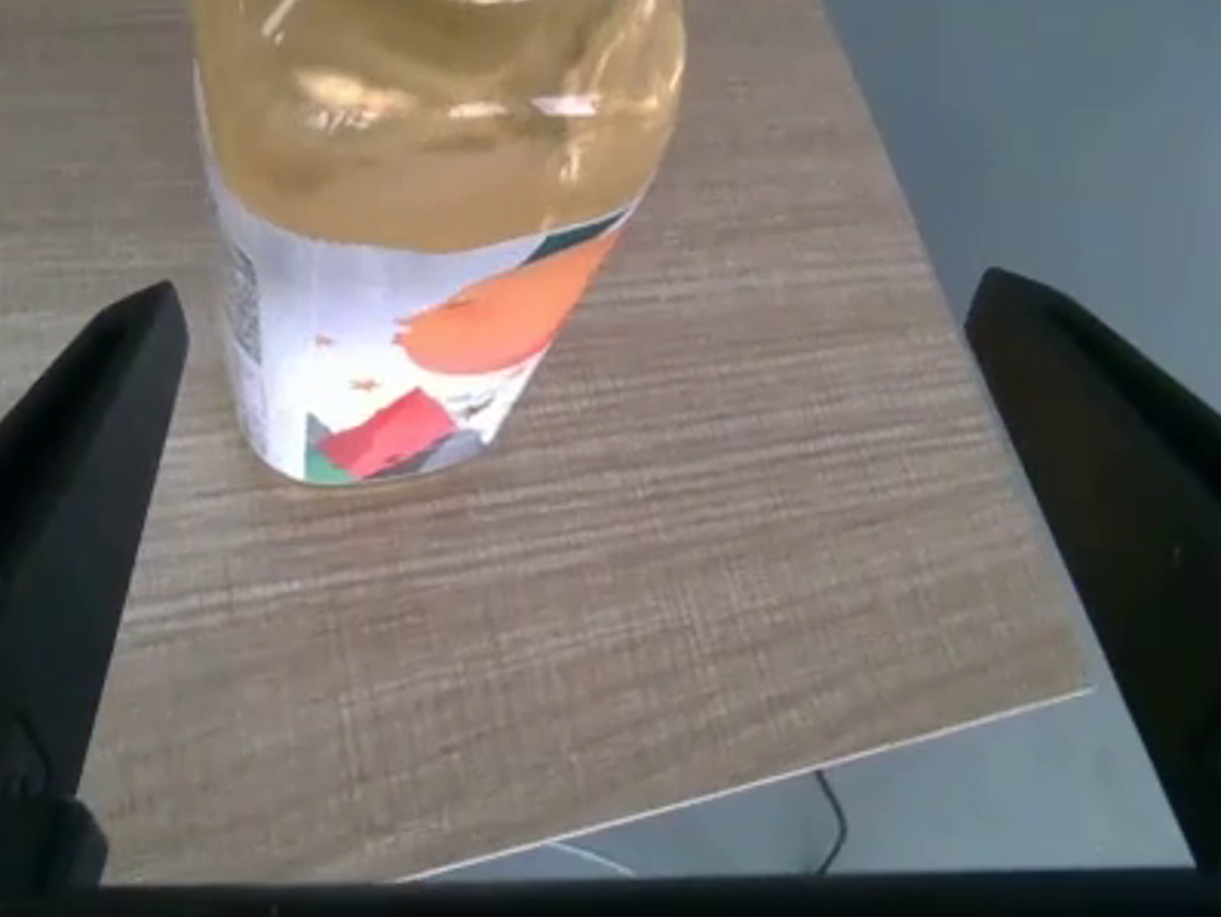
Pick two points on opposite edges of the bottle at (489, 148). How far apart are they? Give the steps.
True span ~ 6.2 cm
Opposite edges: (207, 148), (664, 148)
Span in pixels = 664 - 207 = 457 px
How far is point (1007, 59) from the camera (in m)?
1.443
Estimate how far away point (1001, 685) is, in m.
0.258
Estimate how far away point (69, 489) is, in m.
0.090
